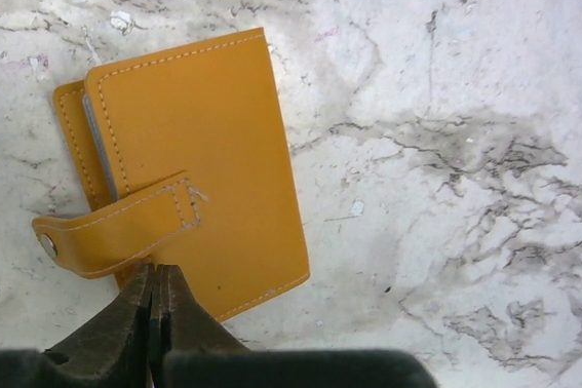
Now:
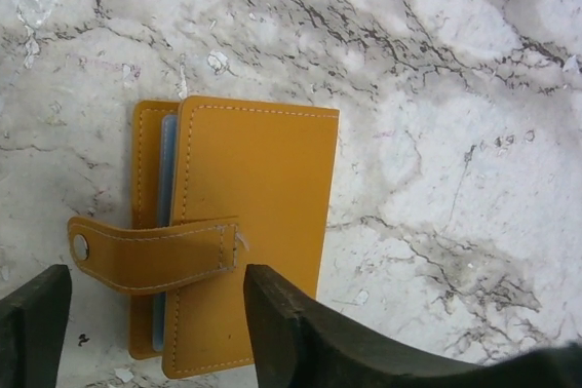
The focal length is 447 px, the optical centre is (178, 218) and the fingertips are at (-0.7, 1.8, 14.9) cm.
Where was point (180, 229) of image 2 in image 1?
[127, 202]
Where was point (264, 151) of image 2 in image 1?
[192, 97]
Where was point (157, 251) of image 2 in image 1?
[114, 229]
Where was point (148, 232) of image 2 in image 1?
[97, 214]
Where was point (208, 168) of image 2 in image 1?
[136, 134]
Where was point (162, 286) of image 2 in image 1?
[126, 261]
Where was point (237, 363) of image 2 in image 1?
[243, 308]
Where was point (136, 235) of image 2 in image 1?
[85, 221]
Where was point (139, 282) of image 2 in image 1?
[105, 264]
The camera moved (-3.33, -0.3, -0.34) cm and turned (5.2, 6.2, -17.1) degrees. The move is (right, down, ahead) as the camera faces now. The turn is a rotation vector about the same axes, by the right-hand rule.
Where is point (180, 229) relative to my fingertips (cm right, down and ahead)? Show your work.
Same point in image 1: (127, 202)
Lens distortion: small
Corrected for the turn = (127, 202) rotated by (-5.2, -6.2, 17.1) degrees = (79, 220)
Disparity in x = 79 - 180 = -101 px
Pixels from centre = 79 - 178 = -99 px
Depth = (focal length * move right - pixels from centre * move ahead) / disparity = (447 * (-3.33) - (-99) * (-0.34)) / (-101) = (-1488.51 - 33.66) / (-101) = -1522.17 / (-101) = 15.1 cm
Right of the camera = (x - centre x) * depth / focal length = (180 - 178) * 15.1 / 447 = 0.1 cm
Down from the camera = (y - centre y) * depth / focal length = (229 - 218) * 15.1 / 447 = 0.4 cm
From the fingertips = (right, down, depth) - fingertips = (0.1, 0.4, 15.1) - (-0.7, 1.8, 14.9) = (0.8, -1.4, 0.2) cm
Would the fingertips close on that exact spot? maybe
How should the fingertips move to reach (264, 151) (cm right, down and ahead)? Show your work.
Same point in image 1: (192, 97)
Lens distortion: small
Corrected for the turn = (192, 97) rotated by (-5.2, -6.2, 17.1) degrees = (173, 141)
Disparity in x = 173 - 264 = -91 px
Pixels from centre = 173 - 178 = -5 px
Depth = (focal length * move right - pixels from centre * move ahead) / disparity = (447 * (-3.33) - (-5) * (-0.34)) / (-91) = (-1488.51 - 1.7) / (-91) = -1490.21 / (-91) = 16.4 cm
Right of the camera = (x - centre x) * depth / focal length = (264 - 178) * 16.4 / 447 = 3.2 cm
Down from the camera = (y - centre y) * depth / focal length = (151 - 218) * 16.4 / 447 = -2.5 cm
From the fingertips = (right, down, depth) - fingertips = (3.2, -2.5, 16.4) - (-0.7, 1.8, 14.9) = (3.9, -4.3, 1.5) cm
Would the fingertips close on that exact spot? no
